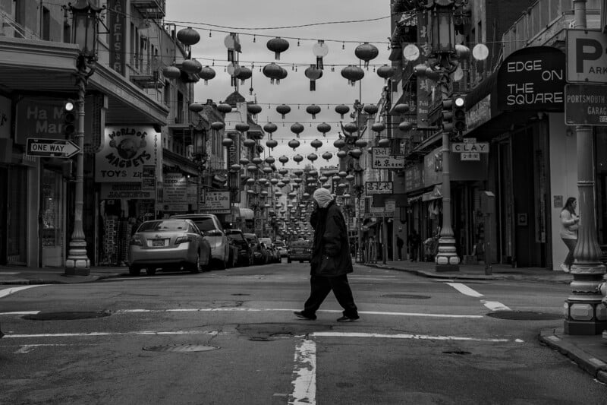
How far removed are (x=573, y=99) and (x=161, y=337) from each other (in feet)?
18.0

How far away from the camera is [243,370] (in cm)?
718

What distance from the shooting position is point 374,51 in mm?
21484

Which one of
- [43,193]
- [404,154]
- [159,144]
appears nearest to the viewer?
[43,193]

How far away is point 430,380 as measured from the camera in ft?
23.0

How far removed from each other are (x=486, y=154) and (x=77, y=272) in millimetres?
16455

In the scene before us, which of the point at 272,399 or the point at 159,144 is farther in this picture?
the point at 159,144

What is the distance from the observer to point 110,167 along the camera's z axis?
31.6 metres

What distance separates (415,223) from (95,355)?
49.3m

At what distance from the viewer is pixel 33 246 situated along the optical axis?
1051 inches

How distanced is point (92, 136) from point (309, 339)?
18938mm

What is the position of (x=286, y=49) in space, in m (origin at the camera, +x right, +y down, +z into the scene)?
(-0.44, -3.99, 21.52)

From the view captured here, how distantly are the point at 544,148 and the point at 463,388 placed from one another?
20.8m

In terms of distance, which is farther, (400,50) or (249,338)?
(400,50)

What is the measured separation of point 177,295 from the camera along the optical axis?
13898 millimetres

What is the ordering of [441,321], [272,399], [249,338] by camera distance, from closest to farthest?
1. [272,399]
2. [249,338]
3. [441,321]

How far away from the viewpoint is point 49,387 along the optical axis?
6523 mm

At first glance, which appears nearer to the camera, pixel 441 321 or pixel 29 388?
pixel 29 388

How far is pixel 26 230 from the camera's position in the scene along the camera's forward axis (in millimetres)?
26391

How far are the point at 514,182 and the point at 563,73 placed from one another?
300 inches

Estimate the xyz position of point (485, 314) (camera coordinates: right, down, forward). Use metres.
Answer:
(2.65, 1.63, 12.08)

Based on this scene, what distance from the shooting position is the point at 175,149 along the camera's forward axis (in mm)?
56625

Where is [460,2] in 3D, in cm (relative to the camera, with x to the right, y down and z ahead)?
(744, -943, 3906)
